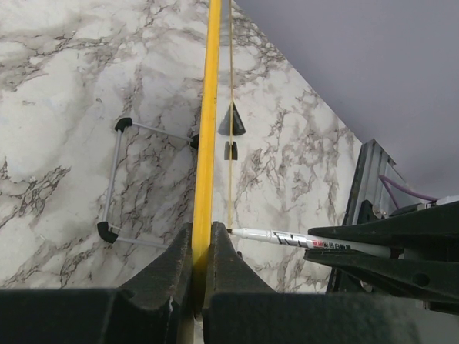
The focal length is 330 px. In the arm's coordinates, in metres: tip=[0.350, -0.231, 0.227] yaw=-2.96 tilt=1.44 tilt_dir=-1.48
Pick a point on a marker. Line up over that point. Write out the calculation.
Marker: pixel (306, 242)
Spot straight below the gripper: (82, 311)
Offset right in the image ≈ 0.111 m
Offset up in the image ≈ 0.032 m
Image right, in the arm's axes = (cos(yaw), sin(yaw)) = (cos(-2.96), sin(-2.96)) = (-0.984, -0.181)
Image up, in the arm's axes = (-sin(yaw), cos(yaw)) = (0.181, -0.984)
Move = offset right * image right + offset up * image up = 0.111 * (-0.984, -0.181) + 0.032 * (0.181, -0.984) = (-0.103, -0.052) m
Goal = tip + move = (0.350, -0.231) + (-0.103, -0.052) = (0.247, -0.283) m
Distance to move = sqrt((-0.103)^2 + (-0.052)^2) = 0.115 m
Lined up before moving (within 0.02 m)? 0.115 >= 0.02, so no
